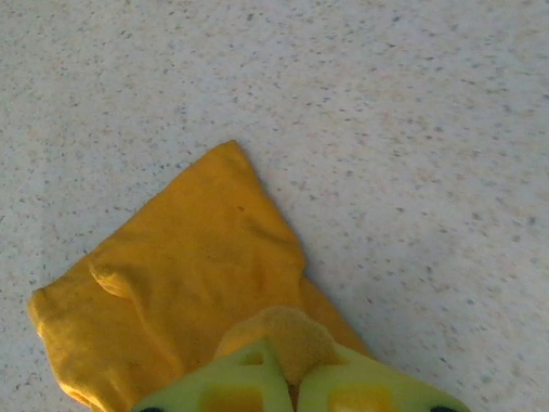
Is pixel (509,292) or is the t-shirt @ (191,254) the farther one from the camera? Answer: the t-shirt @ (191,254)
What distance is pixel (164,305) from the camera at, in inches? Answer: roughly 10.4 inches
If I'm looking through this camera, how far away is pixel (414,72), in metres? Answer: roughly 0.241 metres
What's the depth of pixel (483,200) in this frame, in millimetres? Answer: roughly 221 millimetres
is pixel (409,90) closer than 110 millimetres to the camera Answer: nope
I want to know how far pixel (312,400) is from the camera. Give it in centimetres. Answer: roughly 6.6 centimetres
